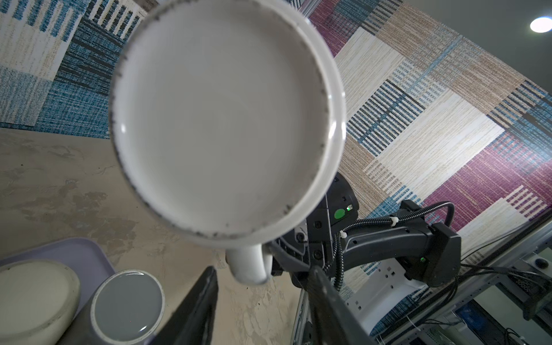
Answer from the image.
### In this wrist photo, which way must the lilac tray at (77, 252) be shifted sideways to sit at the horizontal centre?
Right

### In the image, is the white mug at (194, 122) down or up with respect to the lilac tray at (77, 252)?
Up

### If the goal is to move the gripper away from the white mug, is the correct sideways direction left or right?
Right

### hey, quick one: if someone slid the lilac tray at (77, 252) over to the white mug, would it be getting closer to the camera or farther from it?
Closer

